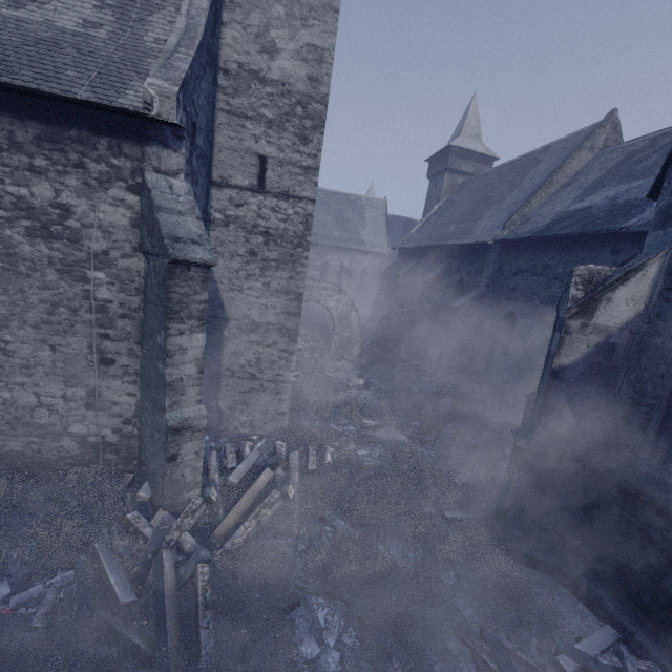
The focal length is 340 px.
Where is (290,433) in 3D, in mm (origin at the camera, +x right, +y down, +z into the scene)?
(-1236, 2629, 9094)

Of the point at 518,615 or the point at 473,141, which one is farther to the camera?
the point at 473,141

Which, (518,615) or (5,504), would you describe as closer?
(518,615)

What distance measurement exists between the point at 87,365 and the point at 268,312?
4087 mm

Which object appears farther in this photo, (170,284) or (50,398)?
(50,398)

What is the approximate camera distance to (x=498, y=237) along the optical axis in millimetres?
15516

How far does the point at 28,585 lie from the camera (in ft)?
15.6

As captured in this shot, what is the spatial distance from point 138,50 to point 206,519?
8305 millimetres

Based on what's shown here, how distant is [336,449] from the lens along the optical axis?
30.1 feet

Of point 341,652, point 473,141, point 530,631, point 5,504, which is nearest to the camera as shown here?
point 341,652

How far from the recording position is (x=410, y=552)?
620 cm

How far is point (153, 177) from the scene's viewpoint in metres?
5.39

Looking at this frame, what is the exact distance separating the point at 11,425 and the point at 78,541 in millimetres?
2738

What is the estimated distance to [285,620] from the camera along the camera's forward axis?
14.4 ft

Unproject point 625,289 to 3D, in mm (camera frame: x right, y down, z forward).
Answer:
(4607, -744, 5352)

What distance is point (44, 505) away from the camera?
616cm

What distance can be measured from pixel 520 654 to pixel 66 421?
835 cm

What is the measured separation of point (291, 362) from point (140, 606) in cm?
583

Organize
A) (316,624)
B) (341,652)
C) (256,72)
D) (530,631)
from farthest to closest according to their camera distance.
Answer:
(256,72) > (530,631) > (316,624) > (341,652)

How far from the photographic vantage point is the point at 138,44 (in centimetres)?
585

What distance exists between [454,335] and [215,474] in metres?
12.8

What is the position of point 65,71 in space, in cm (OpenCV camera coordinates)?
(-409, -399, 508)

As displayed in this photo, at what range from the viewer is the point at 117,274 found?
5.99 m
